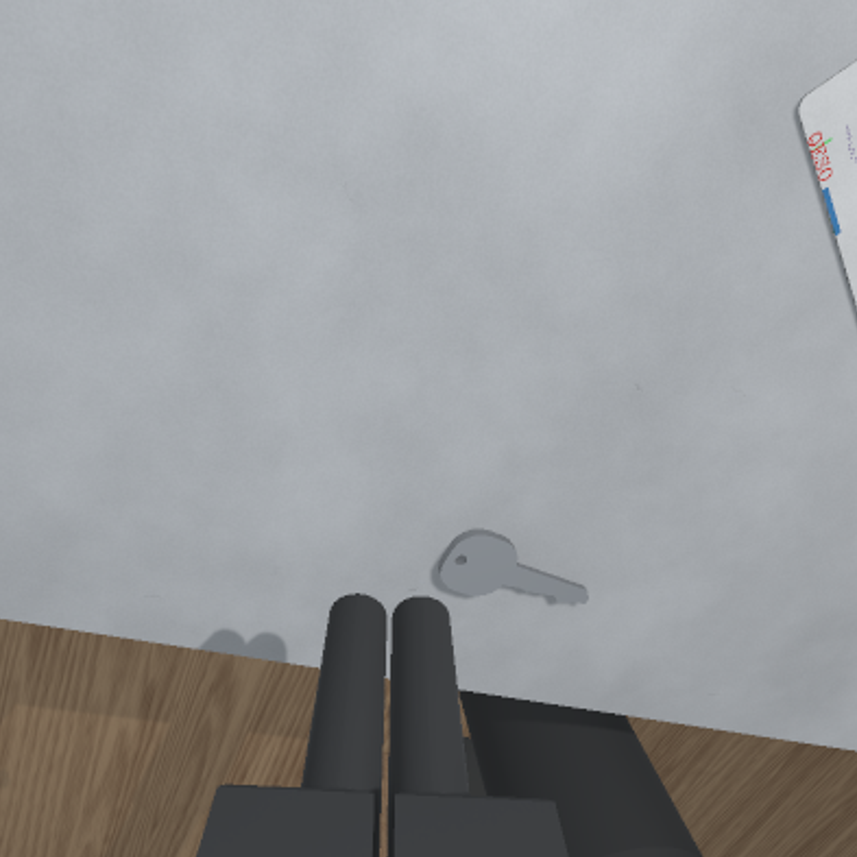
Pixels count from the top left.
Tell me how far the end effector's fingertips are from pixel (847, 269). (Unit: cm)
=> 15.9
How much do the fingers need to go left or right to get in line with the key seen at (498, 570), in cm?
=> right 3.5
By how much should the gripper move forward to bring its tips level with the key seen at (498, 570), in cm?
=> 5.0
